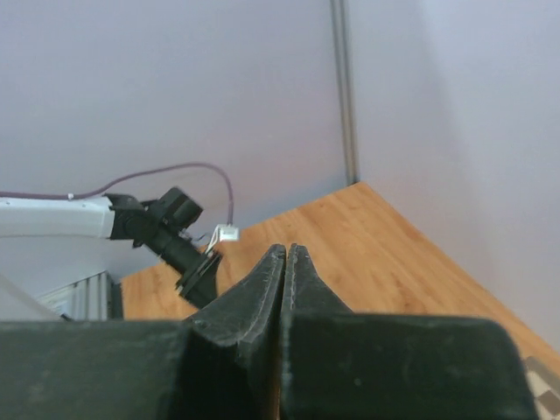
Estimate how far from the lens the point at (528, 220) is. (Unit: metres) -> 0.576
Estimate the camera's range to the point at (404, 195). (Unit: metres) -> 0.901
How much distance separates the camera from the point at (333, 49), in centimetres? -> 89.3
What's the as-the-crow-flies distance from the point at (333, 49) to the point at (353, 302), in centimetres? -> 59.1
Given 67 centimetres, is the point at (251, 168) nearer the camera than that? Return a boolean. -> false
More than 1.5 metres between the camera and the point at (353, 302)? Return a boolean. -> false
